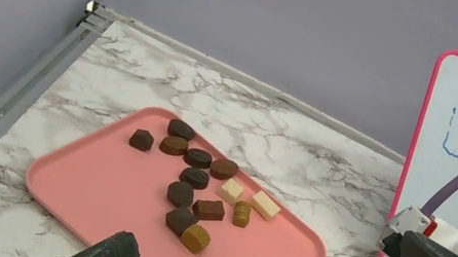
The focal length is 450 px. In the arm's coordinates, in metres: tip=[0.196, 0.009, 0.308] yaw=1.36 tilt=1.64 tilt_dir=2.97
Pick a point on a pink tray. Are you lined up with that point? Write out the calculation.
Pink tray: pixel (96, 182)
Spot straight below the gripper: below the picture
Gap right in the picture ≈ -0.080 m
Gap up in the picture ≈ 0.255 m
Picture right, in the arm's axes = (cos(yaw), sin(yaw)) = (cos(1.36), sin(1.36)) = (0.209, 0.978)
Picture up, in the arm's axes = (-sin(yaw), cos(yaw)) = (-0.978, 0.209)
Move = gap right × picture right + gap up × picture up = -0.080 × (0.209, 0.978) + 0.255 × (-0.978, 0.209) = (-0.266, -0.025) m
Goal = tip + move = (0.196, 0.009) + (-0.266, -0.025) = (-0.070, -0.016) m
Distance to move = √((-0.266)² + (-0.025)²) = 0.267 m
Lined up (within 0.02 m)? 0.267 ≥ 0.02, so no
